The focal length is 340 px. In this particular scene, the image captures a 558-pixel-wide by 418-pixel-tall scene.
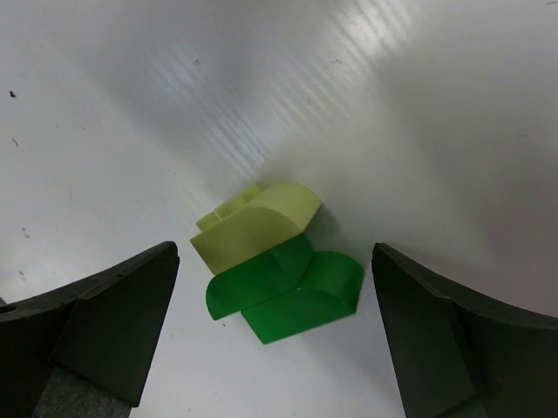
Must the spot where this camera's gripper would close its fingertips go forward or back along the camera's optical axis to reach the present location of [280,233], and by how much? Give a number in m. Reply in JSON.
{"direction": "back", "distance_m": 0.020}

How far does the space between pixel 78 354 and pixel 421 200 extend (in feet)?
0.410

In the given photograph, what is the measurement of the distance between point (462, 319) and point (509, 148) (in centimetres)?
7.9

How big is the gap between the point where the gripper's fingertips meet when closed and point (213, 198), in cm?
4.4

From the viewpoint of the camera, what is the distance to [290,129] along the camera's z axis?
14.6 cm

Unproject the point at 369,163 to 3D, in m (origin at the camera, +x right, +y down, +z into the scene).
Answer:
(0.034, -0.018, 0.140)

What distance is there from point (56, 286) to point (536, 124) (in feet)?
0.953

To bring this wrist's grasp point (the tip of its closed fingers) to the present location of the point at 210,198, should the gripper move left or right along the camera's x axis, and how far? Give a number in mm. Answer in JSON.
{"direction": "left", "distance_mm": 32}

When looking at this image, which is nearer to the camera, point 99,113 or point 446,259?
point 446,259

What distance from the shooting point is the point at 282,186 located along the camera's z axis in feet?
0.488

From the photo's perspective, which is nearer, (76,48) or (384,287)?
(384,287)

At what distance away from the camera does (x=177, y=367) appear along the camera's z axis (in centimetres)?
22.8

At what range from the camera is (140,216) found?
19.0cm

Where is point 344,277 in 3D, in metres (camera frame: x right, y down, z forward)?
(0.024, 0.029, 0.139)

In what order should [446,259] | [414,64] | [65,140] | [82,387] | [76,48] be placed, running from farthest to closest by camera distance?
[65,140] → [76,48] → [446,259] → [414,64] → [82,387]

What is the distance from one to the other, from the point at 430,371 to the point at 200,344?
0.160 m

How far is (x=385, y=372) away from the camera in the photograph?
0.175 meters

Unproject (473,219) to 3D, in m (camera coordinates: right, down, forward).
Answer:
(0.074, 0.005, 0.135)

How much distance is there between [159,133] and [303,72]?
0.078m

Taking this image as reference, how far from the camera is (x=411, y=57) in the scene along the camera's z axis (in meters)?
0.122

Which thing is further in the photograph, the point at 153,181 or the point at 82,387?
the point at 153,181

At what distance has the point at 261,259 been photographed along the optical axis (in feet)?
0.446

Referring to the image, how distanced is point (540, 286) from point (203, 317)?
0.553 ft

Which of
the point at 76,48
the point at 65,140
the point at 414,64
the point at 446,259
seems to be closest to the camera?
the point at 414,64

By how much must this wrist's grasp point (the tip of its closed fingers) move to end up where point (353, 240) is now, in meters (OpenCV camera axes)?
(0.036, -0.004, 0.005)

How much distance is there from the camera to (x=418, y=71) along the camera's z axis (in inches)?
4.83

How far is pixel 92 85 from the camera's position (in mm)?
169
